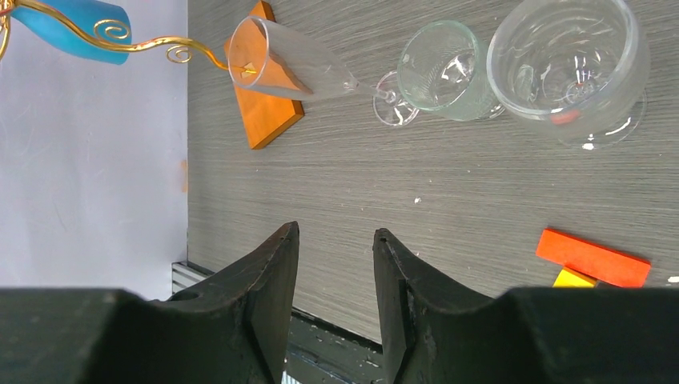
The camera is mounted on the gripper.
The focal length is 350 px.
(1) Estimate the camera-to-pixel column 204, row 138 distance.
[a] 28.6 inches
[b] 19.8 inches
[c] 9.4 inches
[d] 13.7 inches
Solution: [a] 28.6 inches
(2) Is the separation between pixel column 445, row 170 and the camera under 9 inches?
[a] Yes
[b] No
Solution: [b] No
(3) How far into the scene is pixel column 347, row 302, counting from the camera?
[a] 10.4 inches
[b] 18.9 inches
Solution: [b] 18.9 inches
